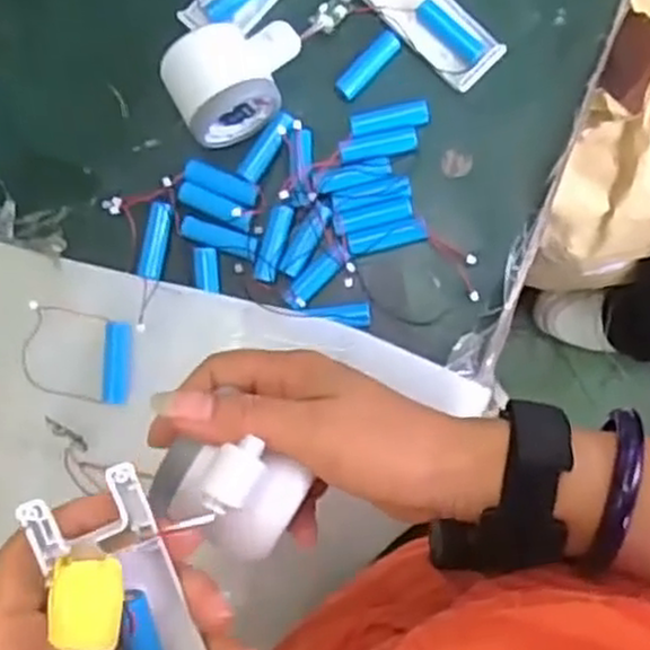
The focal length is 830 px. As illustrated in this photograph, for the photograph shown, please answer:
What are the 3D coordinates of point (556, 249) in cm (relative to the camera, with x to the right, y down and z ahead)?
(21.6, -7.0, 76.6)

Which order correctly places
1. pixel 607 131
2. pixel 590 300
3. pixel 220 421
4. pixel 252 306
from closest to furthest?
pixel 220 421, pixel 252 306, pixel 607 131, pixel 590 300

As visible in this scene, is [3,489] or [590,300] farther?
[590,300]

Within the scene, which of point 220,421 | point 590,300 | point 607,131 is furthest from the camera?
point 590,300

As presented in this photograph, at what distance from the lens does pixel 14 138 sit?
555 mm

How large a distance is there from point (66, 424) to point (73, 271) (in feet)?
0.310

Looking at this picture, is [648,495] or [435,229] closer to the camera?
[648,495]

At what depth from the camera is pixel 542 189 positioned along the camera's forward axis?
20.27 inches

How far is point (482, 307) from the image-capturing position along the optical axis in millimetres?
510

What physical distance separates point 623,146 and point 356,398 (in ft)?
1.444

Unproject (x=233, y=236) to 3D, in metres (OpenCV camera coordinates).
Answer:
(-0.058, -0.056, 0.527)

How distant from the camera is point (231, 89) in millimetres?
507

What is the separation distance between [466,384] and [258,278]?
145mm

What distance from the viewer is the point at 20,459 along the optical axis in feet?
1.700

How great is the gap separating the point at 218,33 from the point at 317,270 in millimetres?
154

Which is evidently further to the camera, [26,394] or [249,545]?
[26,394]

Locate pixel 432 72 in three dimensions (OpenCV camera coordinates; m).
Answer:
(0.068, -0.160, 0.525)

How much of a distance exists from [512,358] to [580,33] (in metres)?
0.743

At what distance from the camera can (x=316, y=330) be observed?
1.659 feet

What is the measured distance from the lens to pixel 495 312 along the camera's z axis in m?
0.509

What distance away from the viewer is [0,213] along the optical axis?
0.552 m

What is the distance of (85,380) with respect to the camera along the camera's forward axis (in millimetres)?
517

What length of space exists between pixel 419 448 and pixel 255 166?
271 millimetres
